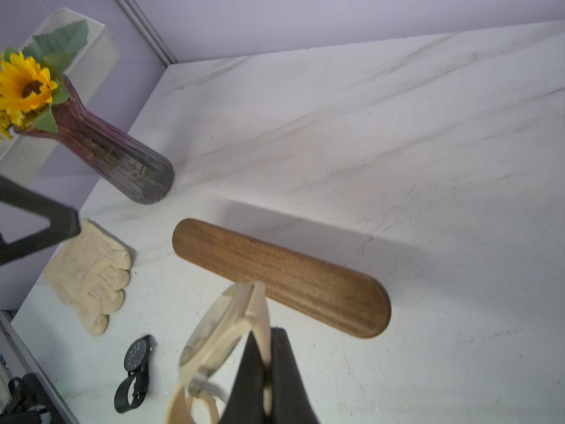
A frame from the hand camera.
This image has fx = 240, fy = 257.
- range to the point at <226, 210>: 39.6 cm.
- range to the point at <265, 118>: 45.1 cm.
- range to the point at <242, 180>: 40.9 cm.
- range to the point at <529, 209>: 27.1 cm.
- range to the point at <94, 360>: 36.3 cm.
